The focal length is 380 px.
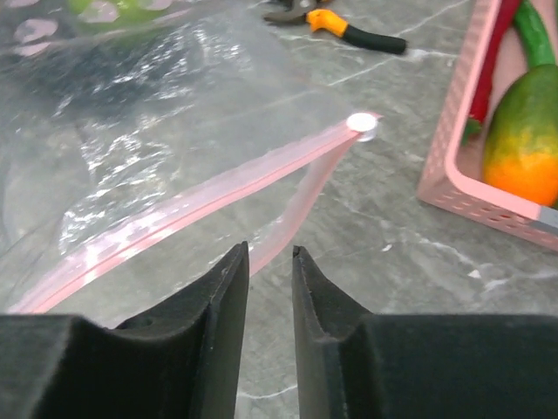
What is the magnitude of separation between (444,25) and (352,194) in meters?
0.194

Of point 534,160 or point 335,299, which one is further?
point 534,160

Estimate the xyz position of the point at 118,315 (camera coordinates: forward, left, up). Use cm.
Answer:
(30.0, 12.7, -8.4)

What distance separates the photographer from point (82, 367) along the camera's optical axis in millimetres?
34

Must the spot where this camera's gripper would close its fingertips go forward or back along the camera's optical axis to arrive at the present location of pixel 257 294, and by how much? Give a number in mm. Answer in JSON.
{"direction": "forward", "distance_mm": 155}

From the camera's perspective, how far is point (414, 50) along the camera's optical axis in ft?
1.160

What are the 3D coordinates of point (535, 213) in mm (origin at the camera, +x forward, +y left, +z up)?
(233, -161, -2)

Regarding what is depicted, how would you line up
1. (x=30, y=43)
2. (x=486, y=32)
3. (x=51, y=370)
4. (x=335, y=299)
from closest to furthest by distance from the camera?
(x=51, y=370)
(x=335, y=299)
(x=30, y=43)
(x=486, y=32)

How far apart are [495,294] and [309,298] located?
0.902 feet

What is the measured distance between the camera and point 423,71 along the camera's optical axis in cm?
34.9

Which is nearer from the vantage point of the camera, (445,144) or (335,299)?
(335,299)

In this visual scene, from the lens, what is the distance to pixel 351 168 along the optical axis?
32.7cm

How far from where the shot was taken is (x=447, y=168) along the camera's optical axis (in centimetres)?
24.0

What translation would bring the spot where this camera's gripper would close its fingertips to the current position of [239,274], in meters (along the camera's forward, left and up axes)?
(-0.031, 0.008, -0.002)

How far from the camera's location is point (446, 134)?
0.879 feet

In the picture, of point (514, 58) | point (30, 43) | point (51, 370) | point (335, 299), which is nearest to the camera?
point (51, 370)

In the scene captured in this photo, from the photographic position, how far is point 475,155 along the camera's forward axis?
324 millimetres

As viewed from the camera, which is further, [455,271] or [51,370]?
[455,271]

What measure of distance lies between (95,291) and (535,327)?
1.068 feet

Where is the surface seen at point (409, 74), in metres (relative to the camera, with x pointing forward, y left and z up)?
(0.348, -0.121, 0.125)

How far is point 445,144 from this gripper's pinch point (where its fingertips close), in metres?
0.175

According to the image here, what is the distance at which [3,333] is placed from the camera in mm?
34

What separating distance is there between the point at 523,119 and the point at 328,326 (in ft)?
0.921

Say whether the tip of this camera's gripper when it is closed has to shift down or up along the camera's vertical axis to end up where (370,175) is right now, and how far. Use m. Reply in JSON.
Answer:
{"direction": "up", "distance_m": 0.047}

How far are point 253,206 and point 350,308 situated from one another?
0.238 meters

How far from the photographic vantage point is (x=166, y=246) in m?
0.314

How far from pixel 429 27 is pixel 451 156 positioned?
0.614 ft
